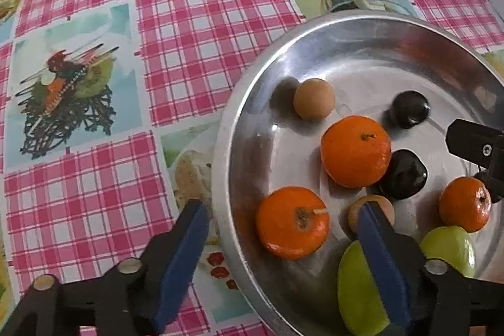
Operator: If someone behind the camera can't find the tangerine at (463, 204), should I say check to the left or right of the orange fruit at (356, 147)?
Robot: right
Operator: If the orange fruit at (356, 147) slides left in the image, does the sideways gap between it and the tangerine at (463, 204) get smaller?
Robot: no
